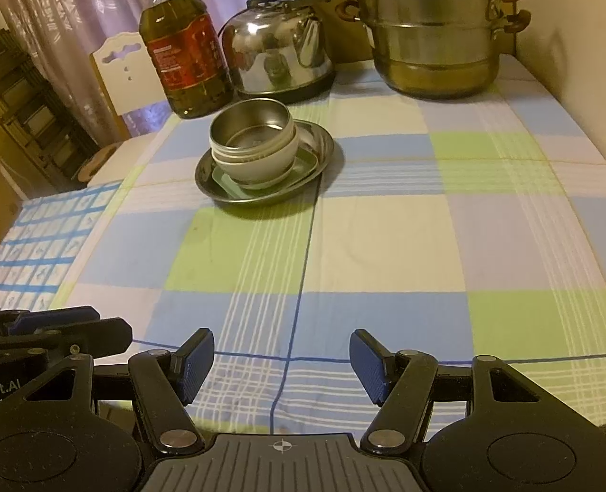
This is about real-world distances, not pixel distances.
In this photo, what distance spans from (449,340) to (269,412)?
0.177m

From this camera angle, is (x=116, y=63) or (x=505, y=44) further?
(x=116, y=63)

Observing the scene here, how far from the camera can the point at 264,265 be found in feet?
1.376

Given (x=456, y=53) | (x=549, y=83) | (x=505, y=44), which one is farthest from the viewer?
(x=505, y=44)

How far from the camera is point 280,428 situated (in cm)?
28.1

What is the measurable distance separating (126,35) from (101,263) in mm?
1382

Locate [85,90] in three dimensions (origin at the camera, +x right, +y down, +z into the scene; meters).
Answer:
(-1.367, -1.004, 1.792)

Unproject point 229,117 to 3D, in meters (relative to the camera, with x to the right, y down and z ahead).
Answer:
(-0.107, -0.191, 0.493)

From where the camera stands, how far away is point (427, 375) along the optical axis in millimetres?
81

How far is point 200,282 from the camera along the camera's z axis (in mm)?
420

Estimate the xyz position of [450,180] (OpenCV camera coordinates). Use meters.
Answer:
(0.198, -0.087, 0.442)

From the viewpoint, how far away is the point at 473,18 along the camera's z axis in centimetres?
44.7

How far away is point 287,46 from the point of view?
0.614m

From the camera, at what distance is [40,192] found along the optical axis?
1.717 metres

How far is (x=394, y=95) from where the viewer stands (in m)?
0.627

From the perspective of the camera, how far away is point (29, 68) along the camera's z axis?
5.277 ft

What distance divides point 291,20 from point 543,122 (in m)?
0.501

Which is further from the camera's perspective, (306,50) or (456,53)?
(306,50)

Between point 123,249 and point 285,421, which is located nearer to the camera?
point 285,421

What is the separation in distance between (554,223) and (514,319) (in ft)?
0.499

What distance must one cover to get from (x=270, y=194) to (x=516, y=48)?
73.1 cm

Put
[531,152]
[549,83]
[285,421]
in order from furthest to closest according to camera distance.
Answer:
[549,83] > [531,152] > [285,421]

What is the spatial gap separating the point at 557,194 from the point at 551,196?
0.014 meters
